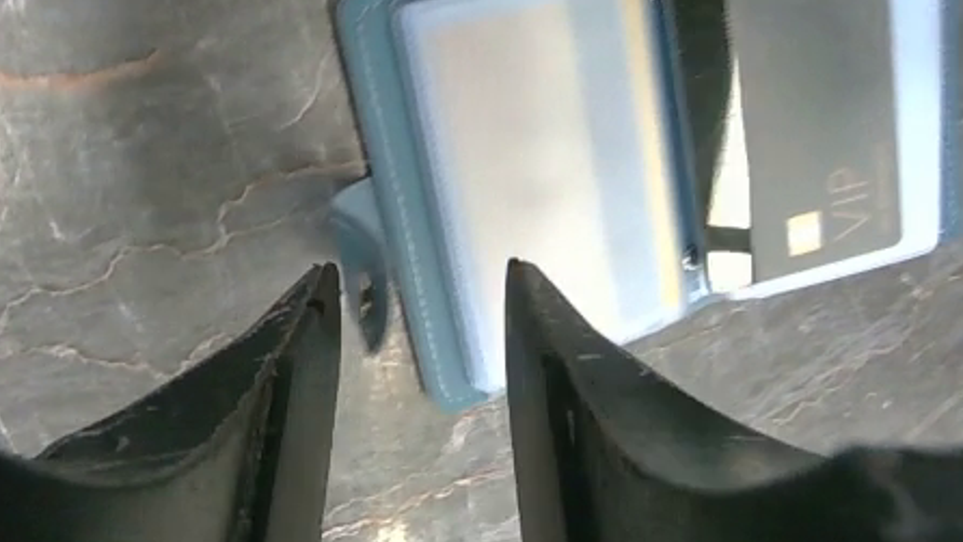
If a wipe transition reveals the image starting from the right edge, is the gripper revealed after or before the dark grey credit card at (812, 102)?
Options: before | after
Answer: after
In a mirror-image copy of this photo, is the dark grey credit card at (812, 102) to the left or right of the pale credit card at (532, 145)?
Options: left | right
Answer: left
